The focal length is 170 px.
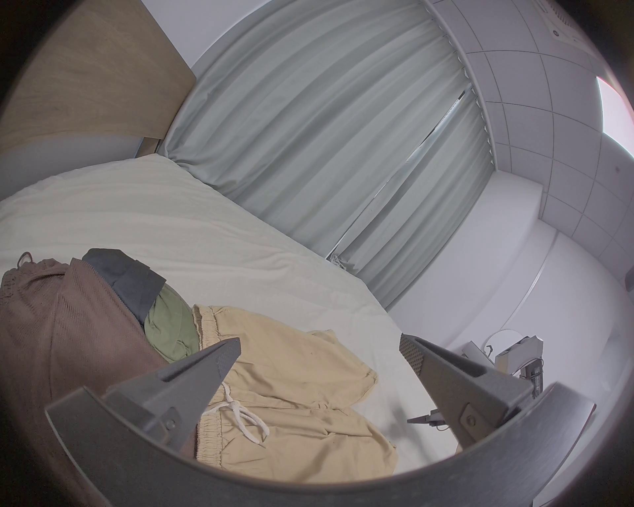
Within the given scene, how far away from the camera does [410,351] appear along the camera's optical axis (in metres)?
0.082

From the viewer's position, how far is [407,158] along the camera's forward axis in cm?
121.5

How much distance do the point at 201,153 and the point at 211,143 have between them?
0.277ft

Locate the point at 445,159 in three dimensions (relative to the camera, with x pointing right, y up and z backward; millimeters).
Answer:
(1232, 906, -1267)

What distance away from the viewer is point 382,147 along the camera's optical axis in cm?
110.1

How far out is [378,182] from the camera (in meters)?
1.242

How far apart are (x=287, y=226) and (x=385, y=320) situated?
995mm

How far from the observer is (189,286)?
30.9 centimetres

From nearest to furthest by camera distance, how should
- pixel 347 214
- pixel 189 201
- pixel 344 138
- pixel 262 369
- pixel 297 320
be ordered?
pixel 262 369 → pixel 297 320 → pixel 189 201 → pixel 344 138 → pixel 347 214

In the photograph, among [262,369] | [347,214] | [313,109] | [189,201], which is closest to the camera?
[262,369]

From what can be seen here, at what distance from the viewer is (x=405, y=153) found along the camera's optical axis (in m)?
1.176

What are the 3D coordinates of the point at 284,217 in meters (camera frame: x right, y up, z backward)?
(-0.225, 0.259, -1.180)

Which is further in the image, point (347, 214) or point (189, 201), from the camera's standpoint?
point (347, 214)

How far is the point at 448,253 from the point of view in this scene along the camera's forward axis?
1888 mm

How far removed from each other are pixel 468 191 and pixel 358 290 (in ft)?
6.172

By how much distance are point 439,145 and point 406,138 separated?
0.414 m

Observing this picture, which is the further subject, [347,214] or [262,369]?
[347,214]

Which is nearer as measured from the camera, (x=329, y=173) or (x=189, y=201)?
(x=189, y=201)

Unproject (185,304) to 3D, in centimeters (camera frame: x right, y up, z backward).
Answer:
(-23.2, -9.0, -25.0)

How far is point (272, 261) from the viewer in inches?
27.69

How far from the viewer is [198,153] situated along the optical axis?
774mm

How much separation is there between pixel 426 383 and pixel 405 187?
1.574 meters

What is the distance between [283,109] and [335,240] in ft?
3.322
